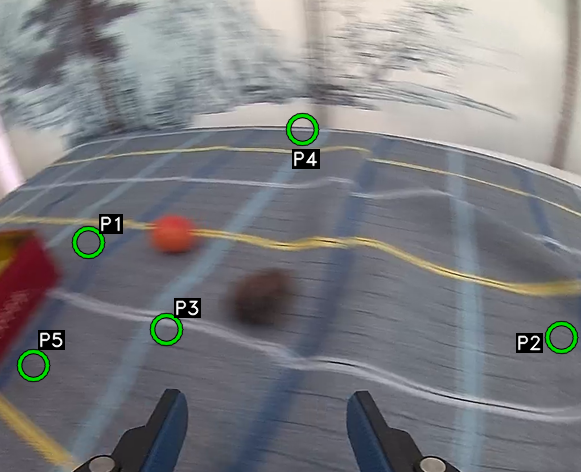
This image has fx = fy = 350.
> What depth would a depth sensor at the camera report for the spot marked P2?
18.4 cm
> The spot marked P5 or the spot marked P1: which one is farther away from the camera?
The spot marked P1
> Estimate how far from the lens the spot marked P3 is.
21.5 cm
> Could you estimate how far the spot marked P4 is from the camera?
57.5 cm
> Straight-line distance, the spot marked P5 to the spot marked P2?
37.9 cm
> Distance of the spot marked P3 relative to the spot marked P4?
44.6 cm
